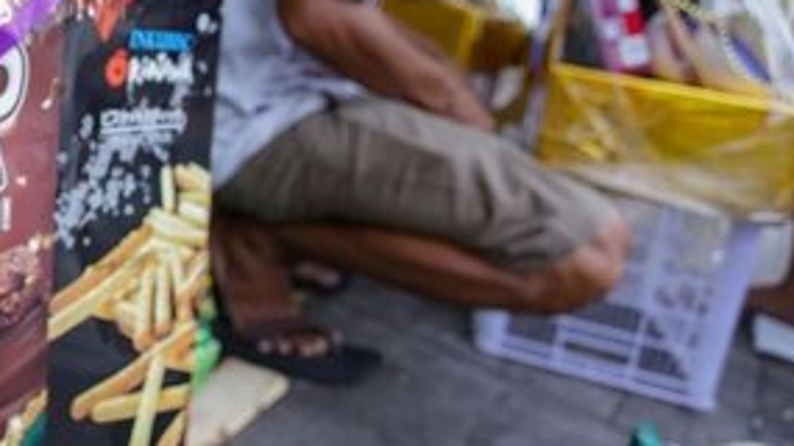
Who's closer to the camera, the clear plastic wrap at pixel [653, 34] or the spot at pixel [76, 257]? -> spot at pixel [76, 257]
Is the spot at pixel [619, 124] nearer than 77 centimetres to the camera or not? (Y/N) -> N
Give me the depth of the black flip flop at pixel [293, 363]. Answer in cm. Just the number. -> 125
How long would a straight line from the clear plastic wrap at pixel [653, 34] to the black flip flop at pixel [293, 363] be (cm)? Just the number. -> 57
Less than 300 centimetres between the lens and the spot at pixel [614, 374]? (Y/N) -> Y
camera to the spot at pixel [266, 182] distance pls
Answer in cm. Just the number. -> 121
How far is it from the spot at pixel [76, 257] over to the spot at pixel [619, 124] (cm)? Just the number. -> 75
